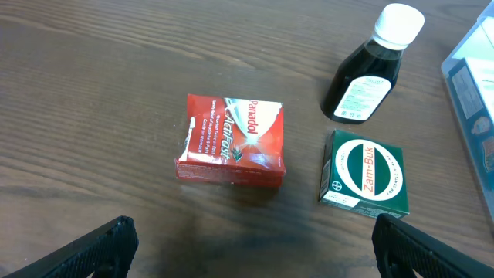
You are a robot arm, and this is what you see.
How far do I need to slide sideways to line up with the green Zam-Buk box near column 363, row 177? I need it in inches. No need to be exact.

Right 4 inches.

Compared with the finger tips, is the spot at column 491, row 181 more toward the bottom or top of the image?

The spot at column 491, row 181 is nearer the top of the image than the finger tips.

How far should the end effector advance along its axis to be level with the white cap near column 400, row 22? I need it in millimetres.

127 millimetres.

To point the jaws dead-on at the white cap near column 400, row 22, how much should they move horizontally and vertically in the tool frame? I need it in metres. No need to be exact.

The gripper should go 0.11 metres to the right and 0.07 metres up.

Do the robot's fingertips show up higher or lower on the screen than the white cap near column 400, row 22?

The robot's fingertips are lower in the photo.

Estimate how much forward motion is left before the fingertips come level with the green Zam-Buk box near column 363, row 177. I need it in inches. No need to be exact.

4 inches.

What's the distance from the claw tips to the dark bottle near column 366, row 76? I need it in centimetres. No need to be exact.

17 centimetres.

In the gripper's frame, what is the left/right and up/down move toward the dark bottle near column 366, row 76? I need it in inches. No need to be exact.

Right 4 inches, up 1 inch.

